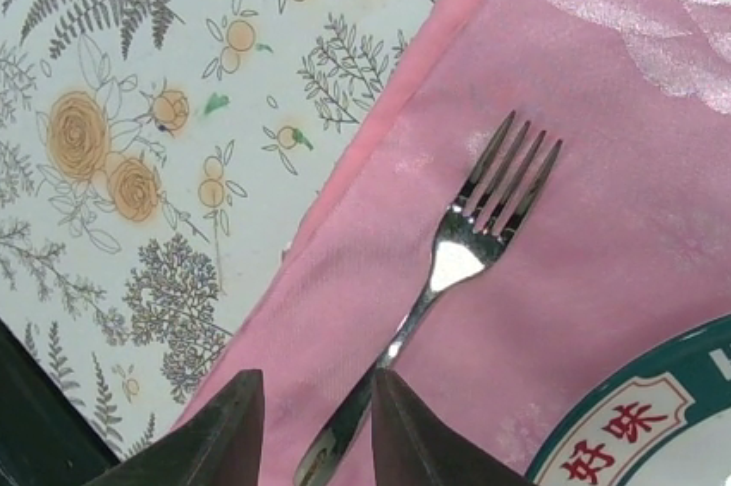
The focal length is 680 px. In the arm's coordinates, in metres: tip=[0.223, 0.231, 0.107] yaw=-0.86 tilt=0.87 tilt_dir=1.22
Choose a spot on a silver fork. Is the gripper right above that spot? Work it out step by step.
Silver fork: at (468, 243)
Going straight down, the gripper lands at: (450, 323)
Error right in the picture ≈ 0.005 m
Error up in the picture ≈ 0.027 m
Picture right, in the arm's axes = (cos(yaw), sin(yaw)) = (cos(-0.86), sin(-0.86)) = (0.652, -0.758)
Picture up, in the arm's axes = (-sin(yaw), cos(yaw)) = (0.758, 0.652)
Move = error right · picture right + error up · picture up = 0.005 · (0.652, -0.758) + 0.027 · (0.758, 0.652) = (0.024, 0.014) m
Target = tip + move = (0.223, 0.231) + (0.024, 0.014) = (0.247, 0.245) m
Length of the move = √(0.024² + 0.014²) = 0.028 m
Lined up (within 0.02 m)? 0.028 ≥ 0.02, so no
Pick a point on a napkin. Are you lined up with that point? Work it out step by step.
Napkin: at (675, 24)
Going straight down, the gripper lands at: (450, 323)
Error right in the picture ≈ 0.062 m
Error up in the picture ≈ 0.087 m
Picture right, in the arm's axes = (cos(yaw), sin(yaw)) = (cos(-0.86), sin(-0.86)) = (0.652, -0.758)
Picture up, in the arm's axes = (-sin(yaw), cos(yaw)) = (0.758, 0.652)
Move = error right · picture right + error up · picture up = 0.062 · (0.652, -0.758) + 0.087 · (0.758, 0.652) = (0.106, 0.010) m
Target = tip + move = (0.223, 0.231) + (0.106, 0.010) = (0.329, 0.241) m
Length of the move = √(0.106² + 0.010²) = 0.106 m
Lined up (within 0.02 m)? 0.106 ≥ 0.02, so no
